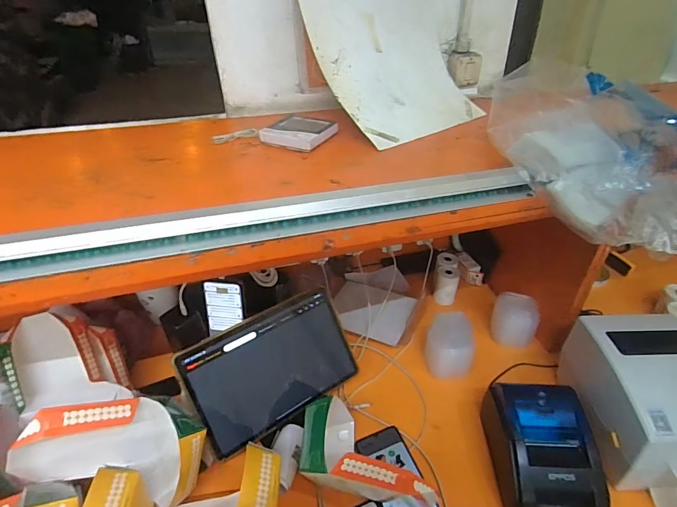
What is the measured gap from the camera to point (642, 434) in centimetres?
49.1

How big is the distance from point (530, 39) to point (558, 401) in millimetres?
2293

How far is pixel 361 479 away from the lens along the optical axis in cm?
49.3

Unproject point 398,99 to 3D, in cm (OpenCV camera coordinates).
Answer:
(11.0, -27.9, 71.4)

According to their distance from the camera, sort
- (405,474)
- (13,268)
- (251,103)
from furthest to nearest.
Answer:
(251,103), (405,474), (13,268)

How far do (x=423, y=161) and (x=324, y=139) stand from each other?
0.537ft

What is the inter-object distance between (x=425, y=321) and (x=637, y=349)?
40.6cm

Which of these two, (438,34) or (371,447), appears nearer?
(371,447)

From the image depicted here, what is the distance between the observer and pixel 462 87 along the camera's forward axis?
82.2 centimetres

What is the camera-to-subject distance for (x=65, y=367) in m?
0.62

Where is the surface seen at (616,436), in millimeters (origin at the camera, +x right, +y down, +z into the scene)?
(385, 253, 526)

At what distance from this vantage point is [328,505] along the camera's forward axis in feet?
1.85

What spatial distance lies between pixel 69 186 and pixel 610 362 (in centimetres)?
77.5

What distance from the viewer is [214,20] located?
27.19 inches

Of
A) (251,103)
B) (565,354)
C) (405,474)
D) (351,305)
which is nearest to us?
(405,474)

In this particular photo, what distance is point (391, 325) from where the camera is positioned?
80.1cm

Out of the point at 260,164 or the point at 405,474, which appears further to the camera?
the point at 260,164

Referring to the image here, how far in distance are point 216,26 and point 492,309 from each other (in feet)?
2.49

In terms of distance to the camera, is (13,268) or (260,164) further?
(260,164)

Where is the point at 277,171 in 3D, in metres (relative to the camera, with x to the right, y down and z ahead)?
(-0.084, -0.115, 0.564)

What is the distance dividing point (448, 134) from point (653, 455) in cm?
55.8

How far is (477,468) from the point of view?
59.2 cm

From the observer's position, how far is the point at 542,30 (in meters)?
2.06
